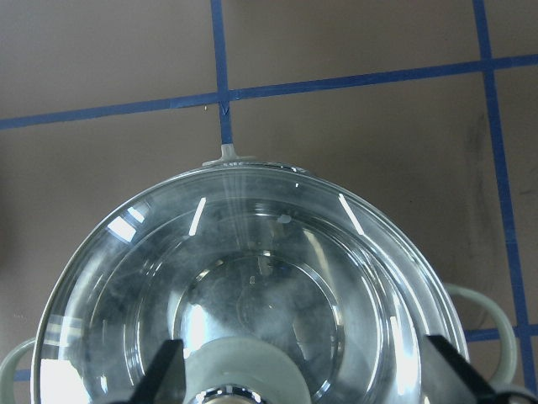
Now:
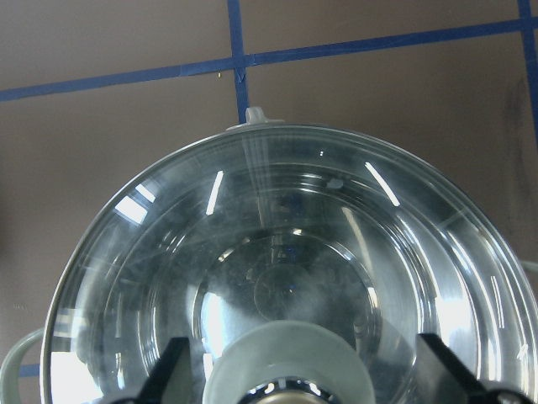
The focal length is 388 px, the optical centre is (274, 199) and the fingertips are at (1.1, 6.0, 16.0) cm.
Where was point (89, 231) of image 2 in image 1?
[82, 247]
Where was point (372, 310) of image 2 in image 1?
[337, 327]
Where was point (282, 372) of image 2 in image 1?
[230, 379]
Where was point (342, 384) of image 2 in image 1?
[282, 395]
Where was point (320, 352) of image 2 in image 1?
[261, 365]
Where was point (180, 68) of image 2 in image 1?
[169, 101]
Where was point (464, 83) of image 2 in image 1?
[429, 118]
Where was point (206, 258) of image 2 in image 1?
[187, 274]
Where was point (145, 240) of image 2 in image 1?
[132, 256]
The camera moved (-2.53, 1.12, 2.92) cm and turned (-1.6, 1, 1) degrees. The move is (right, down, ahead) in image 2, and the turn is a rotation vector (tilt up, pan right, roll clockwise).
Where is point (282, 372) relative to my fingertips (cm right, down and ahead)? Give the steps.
Same point in image 1: (230, 379)
Lens distortion: small
With the camera's turn undone = (230, 379) rotated by (1.6, -1, -1) degrees = (227, 367)
Disparity in x = 227 − 282 = -55 px
Pixels from centre = 227 − 274 = -47 px
Depth = (focal length × move right − pixels from centre × move ahead) ÷ disparity = (388 × (-2.53) − (-47) × 2.92) ÷ (-55) = (-981.64 − (-137.24)) ÷ (-55) = -844.4 ÷ (-55) = 15.4 cm
Right of the camera = (x − centre x) × depth ÷ focal length = (282 − 274) × 15.4 ÷ 388 = 0.3 cm
Down from the camera = (y − centre y) × depth ÷ focal length = (372 − 199) × 15.4 ÷ 388 = 6.9 cm
From the fingertips = (right, down, depth) − fingertips = (0.3, 6.9, 15.4) − (1.1, 6.0, 16.0) = (-0.8, 0.9, -0.6) cm
Would the fingertips close on that exact spot? yes
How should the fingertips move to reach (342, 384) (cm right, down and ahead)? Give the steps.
Same point in image 1: (282, 395)
Lens distortion: small
With the camera's turn undone = (282, 395) rotated by (1.6, -1, -1) degrees = (278, 381)
Disparity in x = 278 − 342 = -64 px
Pixels from centre = 278 − 274 = 4 px
Depth = (focal length × move right − pixels from centre × move ahead) ÷ disparity = (388 × (-2.53) − 4 × 2.92) ÷ (-64) = (-981.64 − 11.68) ÷ (-64) = -993.32 ÷ (-64) = 15.5 cm
Right of the camera = (x − centre x) × depth ÷ focal length = (342 − 274) × 15.5 ÷ 388 = 2.7 cm
Down from the camera = (y − centre y) × depth ÷ focal length = (384 − 199) × 15.5 ÷ 388 = 7.4 cm
From the fingertips = (right, down, depth) − fingertips = (2.7, 7.4, 15.5) − (1.1, 6.0, 16.0) = (1.6, 1.4, -0.5) cm
Would the fingertips close on that exact spot? maybe
